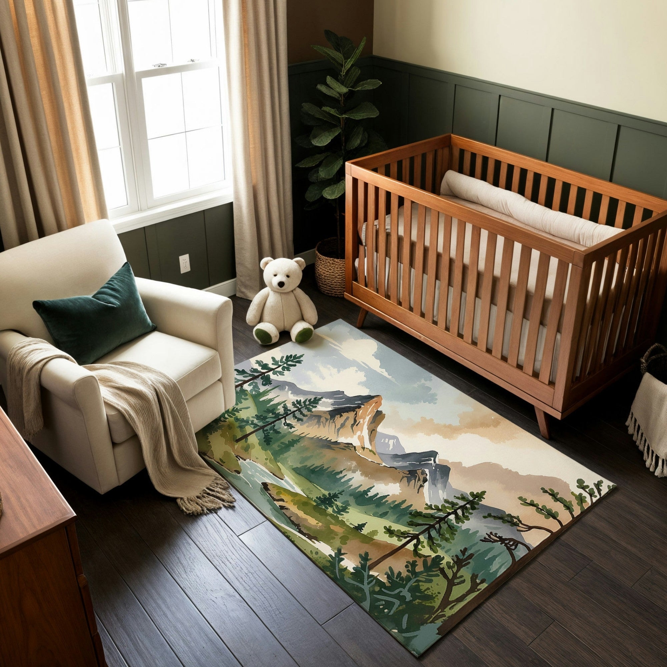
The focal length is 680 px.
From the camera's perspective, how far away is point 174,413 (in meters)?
2.47

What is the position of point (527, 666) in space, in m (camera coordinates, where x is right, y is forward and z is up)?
(0.55, 1.91, -0.94)

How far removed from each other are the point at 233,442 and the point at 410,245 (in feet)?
3.88

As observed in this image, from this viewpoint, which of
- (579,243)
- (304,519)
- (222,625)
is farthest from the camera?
(579,243)

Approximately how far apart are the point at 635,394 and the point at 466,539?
1.14m

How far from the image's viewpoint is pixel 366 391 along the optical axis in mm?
3055

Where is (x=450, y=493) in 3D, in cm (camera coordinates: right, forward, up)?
(43, 251, -59)

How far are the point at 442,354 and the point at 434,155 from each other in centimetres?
109

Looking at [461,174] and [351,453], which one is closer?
[351,453]

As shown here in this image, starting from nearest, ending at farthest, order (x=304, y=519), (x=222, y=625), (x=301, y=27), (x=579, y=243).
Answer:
(x=222, y=625), (x=304, y=519), (x=579, y=243), (x=301, y=27)

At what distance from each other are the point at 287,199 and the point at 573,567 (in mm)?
2432

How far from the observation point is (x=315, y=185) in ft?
12.1

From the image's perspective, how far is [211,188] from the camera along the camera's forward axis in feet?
12.0

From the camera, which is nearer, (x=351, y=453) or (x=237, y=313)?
(x=351, y=453)

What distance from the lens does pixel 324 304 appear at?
12.5 feet

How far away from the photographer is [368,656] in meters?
1.95

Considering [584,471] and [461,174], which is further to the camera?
[461,174]

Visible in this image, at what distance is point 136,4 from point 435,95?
5.27ft

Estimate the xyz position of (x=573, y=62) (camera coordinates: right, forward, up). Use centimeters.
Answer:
(109, 308, 123)

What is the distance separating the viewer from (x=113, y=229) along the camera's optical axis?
295 centimetres

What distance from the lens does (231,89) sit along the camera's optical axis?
3.37 m

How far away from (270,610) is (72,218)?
6.22 ft

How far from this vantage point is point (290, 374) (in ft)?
10.4
